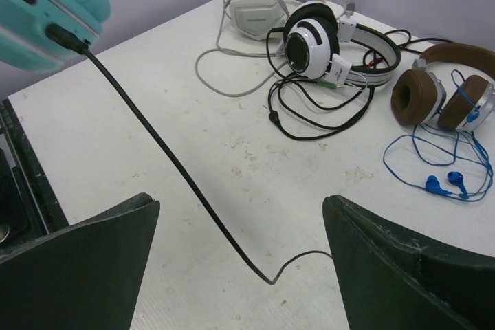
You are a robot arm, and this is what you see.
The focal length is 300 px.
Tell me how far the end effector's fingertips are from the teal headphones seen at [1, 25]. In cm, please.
13 cm
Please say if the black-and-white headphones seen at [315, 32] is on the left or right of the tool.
right
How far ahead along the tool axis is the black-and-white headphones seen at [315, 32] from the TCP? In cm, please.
38 cm
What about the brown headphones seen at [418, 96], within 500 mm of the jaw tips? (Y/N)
Y
